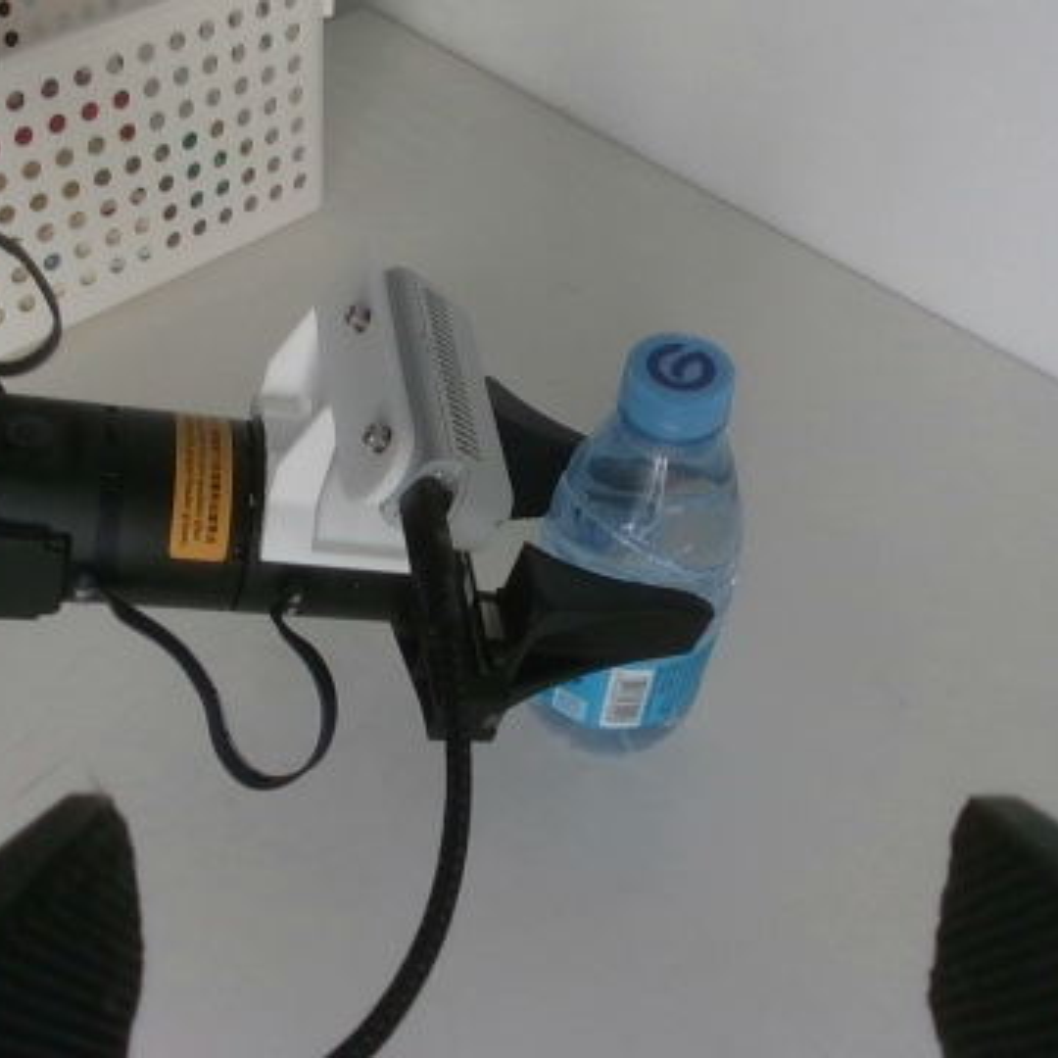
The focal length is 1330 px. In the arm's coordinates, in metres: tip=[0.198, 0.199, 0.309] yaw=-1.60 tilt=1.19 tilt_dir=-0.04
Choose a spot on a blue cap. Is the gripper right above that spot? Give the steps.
Blue cap: at (683, 371)
Where the gripper would land: below the picture
Offset right in the picture ≈ 0.055 m
Offset up in the picture ≈ 0.244 m
Picture right, in the arm's axes = (cos(yaw), sin(yaw)) = (cos(-1.60), sin(-1.60)) = (-0.029, -1.000)
Picture up, in the arm's axes = (-sin(yaw), cos(yaw)) = (1.000, -0.029)
Move = offset right × picture right + offset up × picture up = 0.055 × (-0.029, -1.000) + 0.244 × (1.000, -0.029) = (0.242, -0.062) m
New position = tip + move = (0.198, 0.199) + (0.242, -0.062) = (0.440, 0.137) m
Length of the move = √(0.242² + (-0.062)²) = 0.250 m
Lined up (within 0.02 m)? 0.250 ≥ 0.02, so no
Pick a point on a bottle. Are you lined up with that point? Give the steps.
Bottle: at (642, 524)
Where the gripper would land: below the picture
Offset right in the picture ≈ 0.047 m
Offset up in the picture ≈ 0.228 m
Picture right, in the arm's axes = (cos(yaw), sin(yaw)) = (cos(-1.60), sin(-1.60)) = (-0.029, -1.000)
Picture up, in the arm's axes = (-sin(yaw), cos(yaw)) = (1.000, -0.029)
Move = offset right × picture right + offset up × picture up = 0.047 × (-0.029, -1.000) + 0.228 × (1.000, -0.029) = (0.227, -0.054) m
New position = tip + move = (0.198, 0.199) + (0.227, -0.054) = (0.425, 0.145) m
Length of the move = √(0.227² + (-0.054)²) = 0.233 m
Lined up (within 0.02 m)? 0.233 ≥ 0.02, so no
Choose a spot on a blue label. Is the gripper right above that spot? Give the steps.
Blue label: at (636, 695)
Where the gripper would land: below the picture
Offset right in the picture ≈ 0.053 m
Offset up in the picture ≈ 0.224 m
Picture right, in the arm's axes = (cos(yaw), sin(yaw)) = (cos(-1.60), sin(-1.60)) = (-0.029, -1.000)
Picture up, in the arm's axes = (-sin(yaw), cos(yaw)) = (1.000, -0.029)
Move = offset right × picture right + offset up × picture up = 0.053 × (-0.029, -1.000) + 0.224 × (1.000, -0.029) = (0.222, -0.059) m
New position = tip + move = (0.198, 0.199) + (0.222, -0.059) = (0.420, 0.140) m
Length of the move = √(0.222² + (-0.059)²) = 0.230 m
Lined up (within 0.02 m)? 0.230 ≥ 0.02, so no
